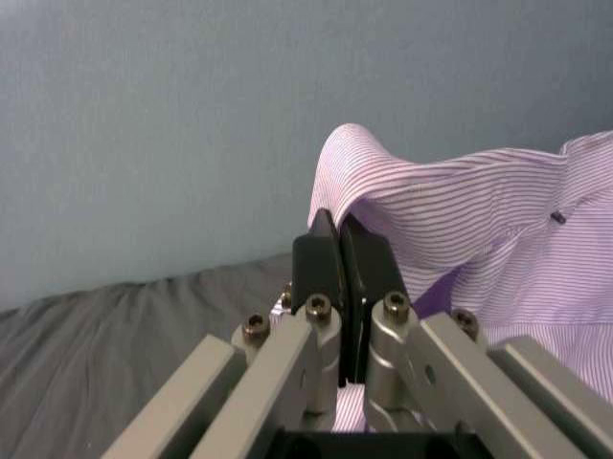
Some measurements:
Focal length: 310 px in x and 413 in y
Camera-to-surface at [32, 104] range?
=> Depth: 42.3 cm.
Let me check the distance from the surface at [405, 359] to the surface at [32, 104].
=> 54.1 cm or so.
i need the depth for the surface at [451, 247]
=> 14.9 cm or so.
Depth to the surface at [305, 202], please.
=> It's 48.0 cm away.
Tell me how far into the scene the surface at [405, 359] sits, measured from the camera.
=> It's about 8.9 cm away.
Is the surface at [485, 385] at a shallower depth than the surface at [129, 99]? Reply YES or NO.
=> YES
